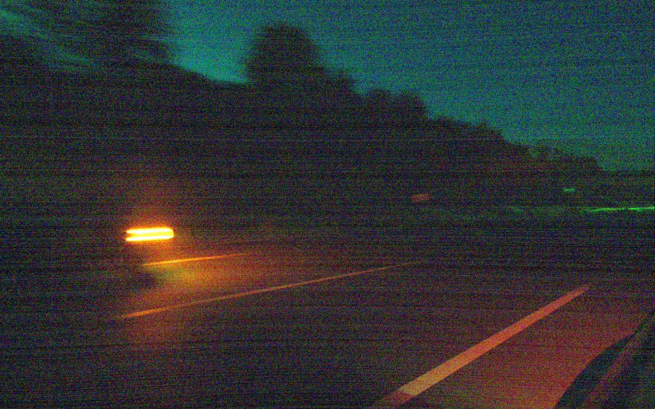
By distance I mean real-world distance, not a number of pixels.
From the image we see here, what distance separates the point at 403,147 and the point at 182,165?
2223cm

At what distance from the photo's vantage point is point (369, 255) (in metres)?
9.63

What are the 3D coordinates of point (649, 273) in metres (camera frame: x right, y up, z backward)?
(6.96, -1.49, -7.22)

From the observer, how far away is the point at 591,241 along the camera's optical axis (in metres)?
13.0

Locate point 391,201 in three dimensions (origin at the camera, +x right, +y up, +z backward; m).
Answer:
(5.75, -0.05, -28.32)

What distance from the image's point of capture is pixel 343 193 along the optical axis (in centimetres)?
2544

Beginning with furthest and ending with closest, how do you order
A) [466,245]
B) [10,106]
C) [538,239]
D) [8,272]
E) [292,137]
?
[292,137]
[10,106]
[538,239]
[466,245]
[8,272]

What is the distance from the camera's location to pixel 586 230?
18.4 metres

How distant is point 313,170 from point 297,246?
15.3 m

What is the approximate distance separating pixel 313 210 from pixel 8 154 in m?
14.7

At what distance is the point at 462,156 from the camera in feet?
140

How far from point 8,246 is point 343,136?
28012mm

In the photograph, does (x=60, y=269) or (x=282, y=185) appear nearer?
(x=60, y=269)

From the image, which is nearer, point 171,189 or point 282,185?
point 171,189

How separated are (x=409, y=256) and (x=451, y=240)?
484 cm

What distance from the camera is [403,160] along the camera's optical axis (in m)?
33.2

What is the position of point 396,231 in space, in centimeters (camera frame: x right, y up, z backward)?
(379, -153, -1746)

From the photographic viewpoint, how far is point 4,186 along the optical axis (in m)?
13.8

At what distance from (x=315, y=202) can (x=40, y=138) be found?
14.6m

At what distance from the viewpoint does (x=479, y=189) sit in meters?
40.1

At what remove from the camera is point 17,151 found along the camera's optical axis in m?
14.7

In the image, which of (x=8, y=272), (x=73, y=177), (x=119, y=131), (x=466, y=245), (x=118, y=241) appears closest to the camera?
(x=8, y=272)
